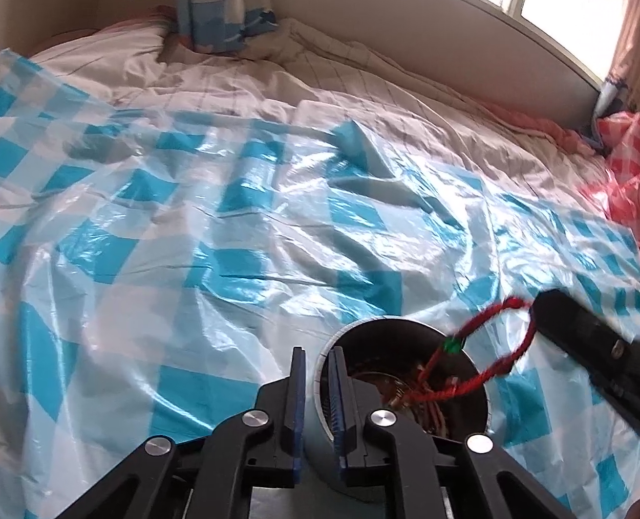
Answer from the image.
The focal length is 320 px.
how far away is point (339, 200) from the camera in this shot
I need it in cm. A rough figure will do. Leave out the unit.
34

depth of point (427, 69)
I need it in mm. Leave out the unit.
830

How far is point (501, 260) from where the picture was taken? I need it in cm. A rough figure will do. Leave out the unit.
32

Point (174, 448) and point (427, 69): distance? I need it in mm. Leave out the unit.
1077

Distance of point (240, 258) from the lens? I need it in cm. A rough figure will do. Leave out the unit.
23

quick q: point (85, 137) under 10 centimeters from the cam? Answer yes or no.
no

